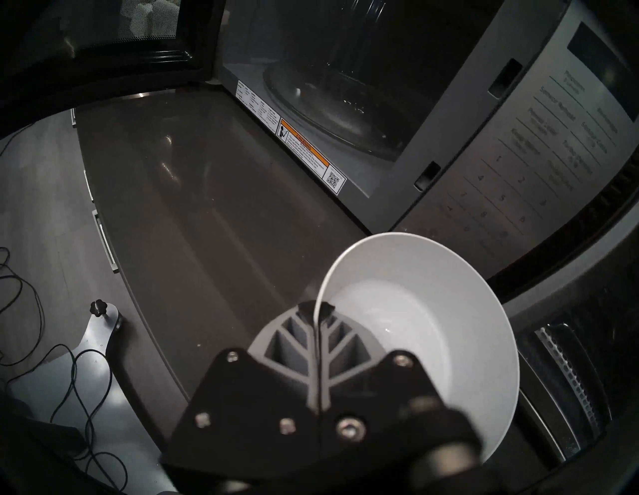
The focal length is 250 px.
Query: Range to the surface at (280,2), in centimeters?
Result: 34.3 cm
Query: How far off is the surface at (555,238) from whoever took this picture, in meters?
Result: 0.139 m
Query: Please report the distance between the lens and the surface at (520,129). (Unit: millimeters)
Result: 131 mm
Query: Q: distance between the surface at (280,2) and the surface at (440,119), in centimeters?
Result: 37.4 cm
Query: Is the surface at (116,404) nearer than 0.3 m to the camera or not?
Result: No
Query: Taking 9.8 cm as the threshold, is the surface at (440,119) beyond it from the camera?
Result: Yes
